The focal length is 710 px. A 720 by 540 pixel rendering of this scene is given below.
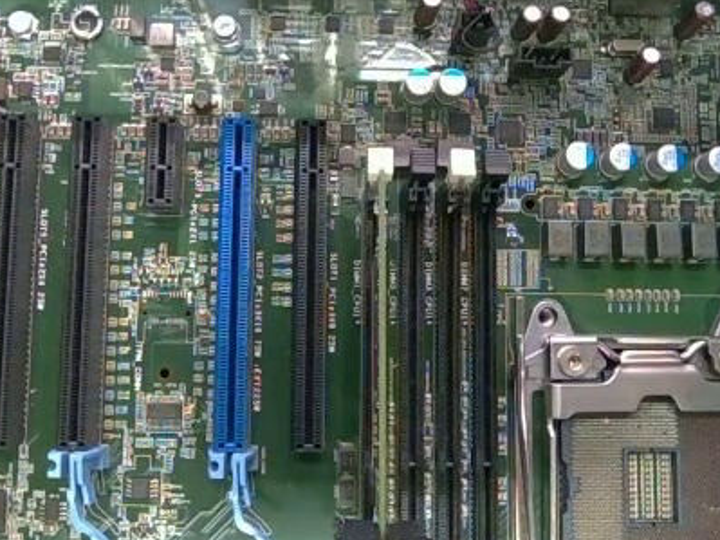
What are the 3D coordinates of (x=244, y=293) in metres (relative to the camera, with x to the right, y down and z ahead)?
(-0.031, 0.006, 0.192)

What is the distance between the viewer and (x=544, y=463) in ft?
0.643

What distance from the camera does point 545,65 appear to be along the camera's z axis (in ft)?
0.669

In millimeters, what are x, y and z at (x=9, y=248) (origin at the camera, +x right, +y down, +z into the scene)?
(-95, -6, 191)

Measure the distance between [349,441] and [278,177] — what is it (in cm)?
7.7

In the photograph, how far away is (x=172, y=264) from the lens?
0.652 feet

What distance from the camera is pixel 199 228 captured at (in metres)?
0.200

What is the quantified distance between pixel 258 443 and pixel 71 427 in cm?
5.0

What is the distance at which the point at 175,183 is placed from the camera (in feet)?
0.640

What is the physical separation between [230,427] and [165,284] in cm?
4.4

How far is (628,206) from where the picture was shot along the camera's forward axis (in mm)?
208

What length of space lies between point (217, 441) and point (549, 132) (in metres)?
0.128

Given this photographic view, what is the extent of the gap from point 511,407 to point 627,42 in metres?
0.112

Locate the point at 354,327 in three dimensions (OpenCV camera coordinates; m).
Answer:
(-0.002, 0.016, 0.200)

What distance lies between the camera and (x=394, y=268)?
0.202 meters

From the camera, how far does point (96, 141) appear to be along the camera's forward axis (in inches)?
7.73

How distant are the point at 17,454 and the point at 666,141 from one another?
0.205 meters

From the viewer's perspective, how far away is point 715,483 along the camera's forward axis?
198 millimetres
